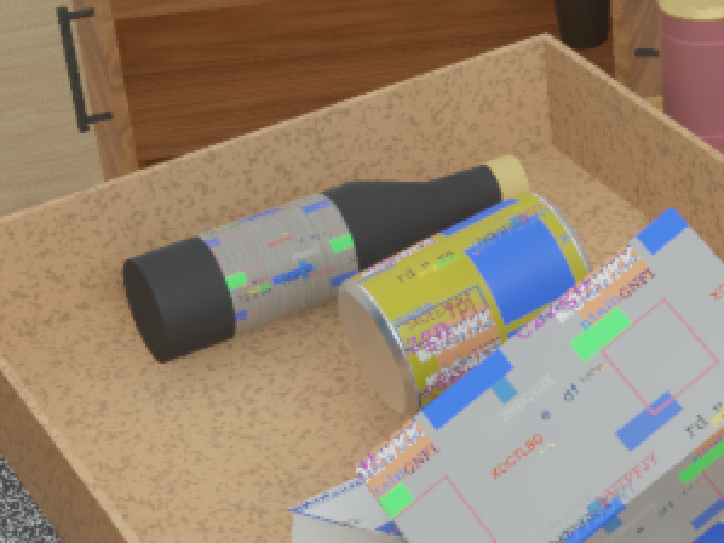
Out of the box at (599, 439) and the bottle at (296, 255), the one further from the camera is the bottle.
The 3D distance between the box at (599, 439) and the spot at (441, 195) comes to 0.41 meters.
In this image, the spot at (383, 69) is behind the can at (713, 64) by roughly 1.54 meters.
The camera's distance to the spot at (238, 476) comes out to 1.29 meters.
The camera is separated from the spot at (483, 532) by 1.03 meters.
